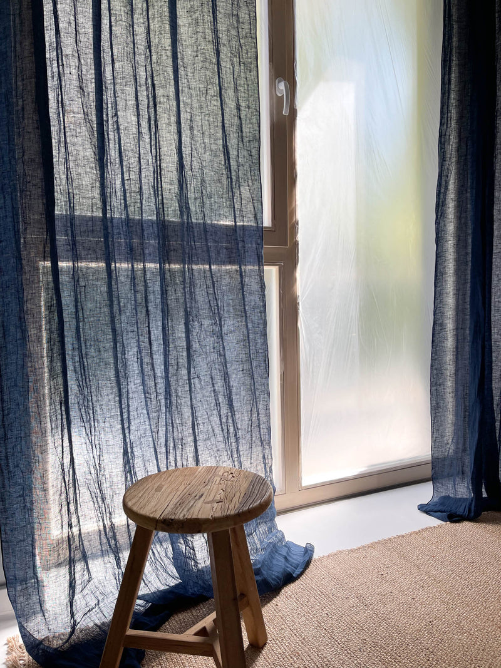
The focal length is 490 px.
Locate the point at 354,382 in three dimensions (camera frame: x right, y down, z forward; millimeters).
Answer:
(438, 203, 2051)

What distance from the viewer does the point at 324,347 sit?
6.47 feet

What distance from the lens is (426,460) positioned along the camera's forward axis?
2.27m

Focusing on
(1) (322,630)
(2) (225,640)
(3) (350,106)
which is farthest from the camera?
(3) (350,106)

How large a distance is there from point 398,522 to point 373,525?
0.11 metres

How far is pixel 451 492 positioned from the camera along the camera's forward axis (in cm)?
201

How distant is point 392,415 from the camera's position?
2.16 meters

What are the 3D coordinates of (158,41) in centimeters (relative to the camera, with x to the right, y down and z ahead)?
(-26, -82, 137)

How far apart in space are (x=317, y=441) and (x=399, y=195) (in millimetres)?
1096

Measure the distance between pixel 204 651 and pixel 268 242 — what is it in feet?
4.21

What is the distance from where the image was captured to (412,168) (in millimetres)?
2105

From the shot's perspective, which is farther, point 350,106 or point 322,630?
point 350,106

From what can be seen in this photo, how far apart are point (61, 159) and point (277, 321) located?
94 centimetres

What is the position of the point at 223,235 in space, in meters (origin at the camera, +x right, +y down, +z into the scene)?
(-0.08, -0.30, 1.50)

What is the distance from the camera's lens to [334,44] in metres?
1.88

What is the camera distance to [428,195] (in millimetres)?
2146

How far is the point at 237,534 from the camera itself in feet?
3.76

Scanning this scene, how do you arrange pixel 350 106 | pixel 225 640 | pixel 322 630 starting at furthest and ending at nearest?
pixel 350 106
pixel 322 630
pixel 225 640

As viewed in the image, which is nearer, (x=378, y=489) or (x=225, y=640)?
(x=225, y=640)

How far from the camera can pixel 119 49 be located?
4.34 ft

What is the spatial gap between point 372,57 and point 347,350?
1179mm

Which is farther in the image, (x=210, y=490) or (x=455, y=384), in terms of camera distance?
(x=455, y=384)

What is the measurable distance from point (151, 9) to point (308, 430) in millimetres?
1520
